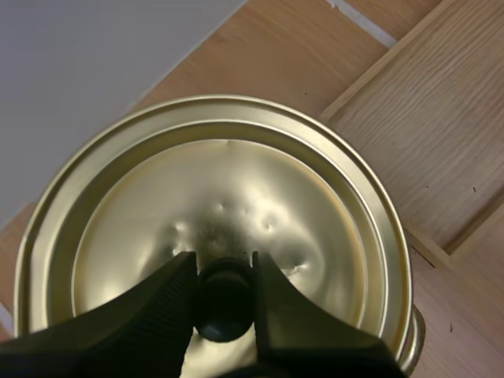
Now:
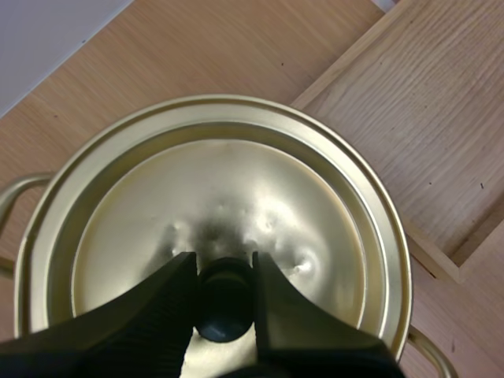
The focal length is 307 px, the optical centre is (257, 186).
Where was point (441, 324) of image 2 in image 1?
[440, 307]
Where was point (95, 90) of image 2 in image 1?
hidden
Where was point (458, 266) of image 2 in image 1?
[450, 254]
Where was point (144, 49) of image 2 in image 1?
[200, 85]
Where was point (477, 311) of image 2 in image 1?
[473, 298]
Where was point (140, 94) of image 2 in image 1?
hidden
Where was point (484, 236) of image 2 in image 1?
[474, 231]
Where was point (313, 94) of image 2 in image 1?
[327, 116]
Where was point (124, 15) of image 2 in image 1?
[185, 61]
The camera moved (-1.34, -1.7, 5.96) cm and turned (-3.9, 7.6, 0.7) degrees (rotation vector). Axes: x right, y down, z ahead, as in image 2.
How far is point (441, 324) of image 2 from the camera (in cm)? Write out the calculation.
In image 1: (440, 307)
Lens distortion: small
Without the rotation = (440, 307) rotated by (3.9, -7.6, -0.7) degrees = (386, 275)
Disparity in x = 386 - 441 = -55 px
Pixels from centre = 386 - 257 = 129 px
Depth = (focal length * move right - pixels from centre * move ahead) / disparity = (307 * (-1.34) - 129 * 5.96) / (-55) = (-411.38 - 768.84) / (-55) = -1180.22 / (-55) = 21.5 cm
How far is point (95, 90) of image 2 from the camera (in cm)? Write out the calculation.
In image 1: hidden, so can't triangulate
Estimated depth ~ 22.7 cm
